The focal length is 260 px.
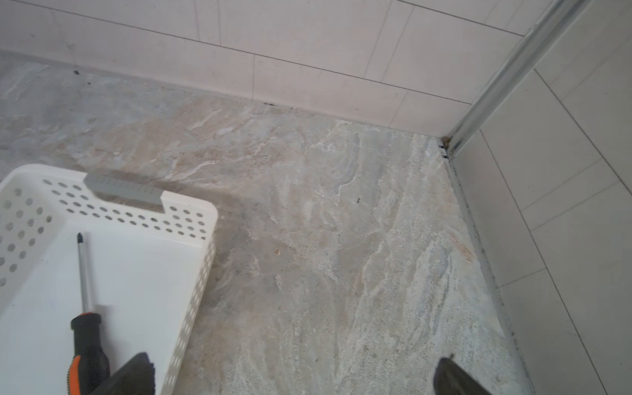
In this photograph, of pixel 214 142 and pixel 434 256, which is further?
pixel 214 142

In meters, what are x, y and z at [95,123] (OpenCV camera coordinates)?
(-0.363, -0.113, 0.420)

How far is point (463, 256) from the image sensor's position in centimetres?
41.1

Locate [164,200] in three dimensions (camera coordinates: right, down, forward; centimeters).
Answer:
(-16.6, 0.4, 27.8)

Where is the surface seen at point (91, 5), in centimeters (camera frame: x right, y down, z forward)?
(-35.4, -28.0, 41.2)

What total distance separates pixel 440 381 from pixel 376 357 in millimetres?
253

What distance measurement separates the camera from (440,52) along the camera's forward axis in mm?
473

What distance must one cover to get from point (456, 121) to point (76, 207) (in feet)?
2.187

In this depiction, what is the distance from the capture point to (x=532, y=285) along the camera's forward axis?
39.6cm

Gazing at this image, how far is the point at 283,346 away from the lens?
288mm

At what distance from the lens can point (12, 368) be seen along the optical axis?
0.756ft

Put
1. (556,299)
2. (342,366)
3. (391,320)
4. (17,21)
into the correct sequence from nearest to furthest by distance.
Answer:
(342,366) → (391,320) → (556,299) → (17,21)

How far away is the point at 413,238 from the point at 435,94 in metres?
0.286

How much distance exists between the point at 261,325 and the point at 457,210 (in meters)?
0.373

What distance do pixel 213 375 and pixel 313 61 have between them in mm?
471

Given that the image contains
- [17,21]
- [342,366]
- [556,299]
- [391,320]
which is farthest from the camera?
[17,21]

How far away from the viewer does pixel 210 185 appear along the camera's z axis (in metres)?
0.390

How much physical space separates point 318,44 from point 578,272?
49.3 cm

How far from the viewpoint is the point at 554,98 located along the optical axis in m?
0.418

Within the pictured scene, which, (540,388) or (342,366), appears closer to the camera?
(342,366)

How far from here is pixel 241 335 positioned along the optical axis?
28.6 centimetres

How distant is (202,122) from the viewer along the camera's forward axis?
0.460 metres
